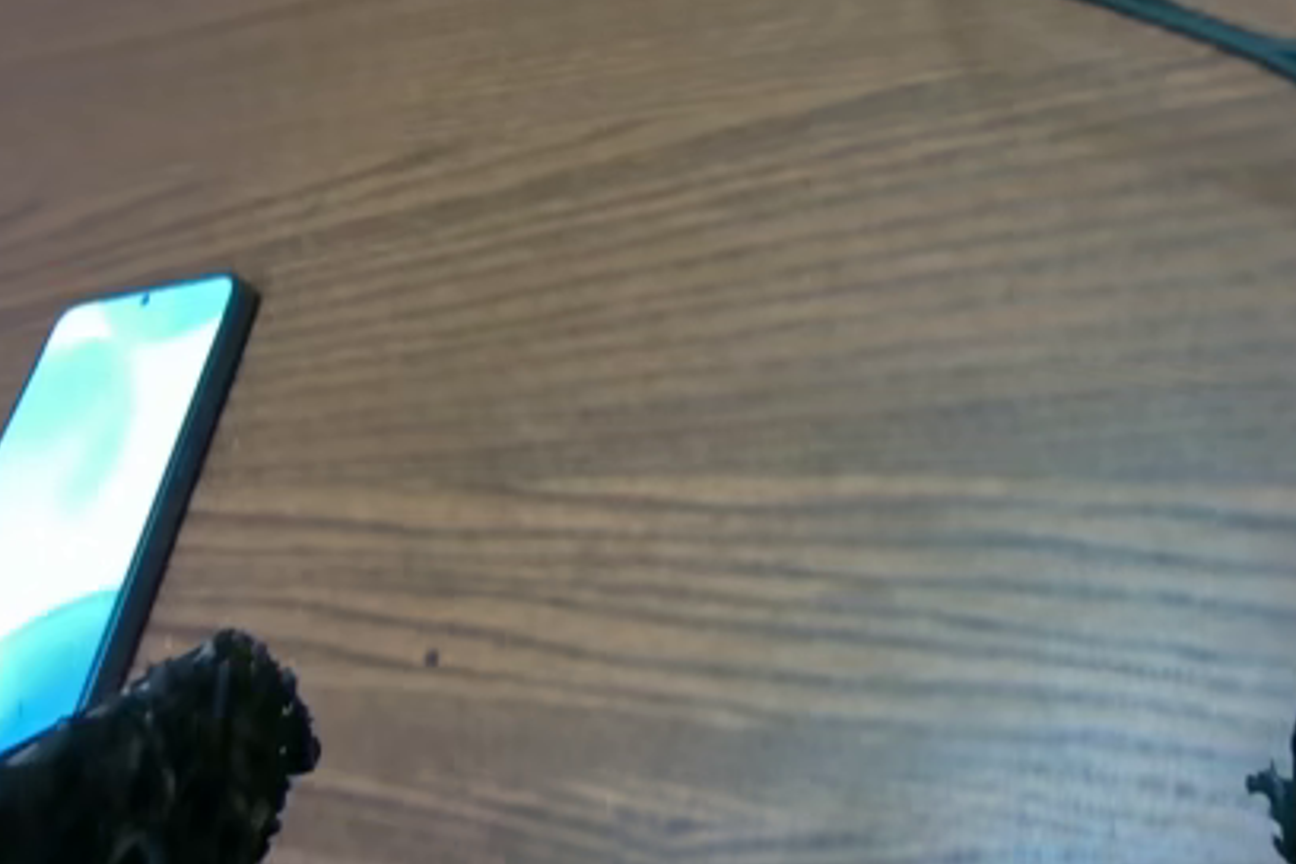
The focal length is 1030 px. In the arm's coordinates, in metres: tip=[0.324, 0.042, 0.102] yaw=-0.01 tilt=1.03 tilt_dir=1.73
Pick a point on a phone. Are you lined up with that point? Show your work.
Phone: pixel (23, 636)
Going straight down, the gripper lands at: (963, 842)
Error right in the image ~ -0.240 m
Error up in the image ~ 0.052 m
Image right, in the arm's axes = (cos(yaw), sin(yaw)) = (cos(-0.01), sin(-0.01)) = (1.000, -0.010)
Image up, in the arm's axes = (-sin(yaw), cos(yaw)) = (0.010, 1.000)
Move = error right * image right + error up * image up = -0.240 * (1.000, -0.010) + 0.052 * (0.010, 1.000) = (-0.239, 0.054) m
New position = tip + move = (0.324, 0.042) + (-0.239, 0.054) = (0.085, 0.096) m
Distance to move = sqrt((-0.239)**2 + 0.054**2) = 0.245 m
Lined up (within 0.02 m)? 0.245 >= 0.02, so no
